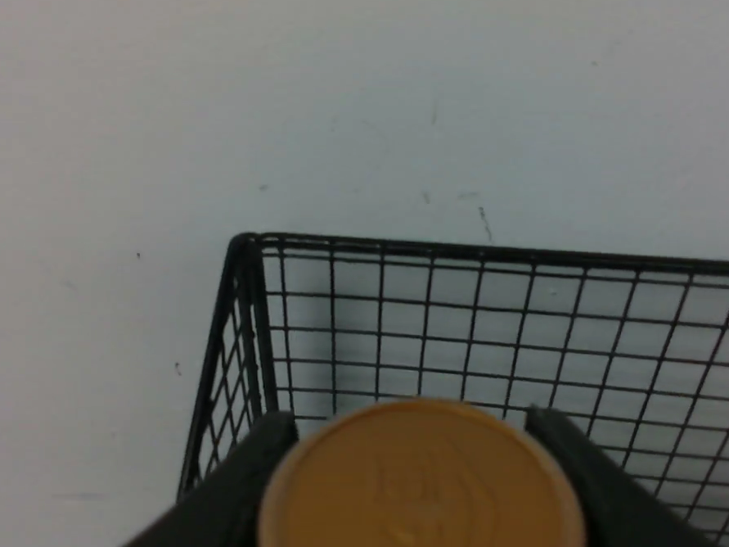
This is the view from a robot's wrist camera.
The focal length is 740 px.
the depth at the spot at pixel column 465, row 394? Looks like 23.8 cm.
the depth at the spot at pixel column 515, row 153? Looks like 18.9 cm.
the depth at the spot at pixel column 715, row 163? Looks like 18.6 cm.
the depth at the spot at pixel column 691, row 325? Looks like 21.4 cm.
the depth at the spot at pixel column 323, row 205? Looks like 20.3 cm.
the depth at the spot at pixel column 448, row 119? Looks like 18.5 cm.
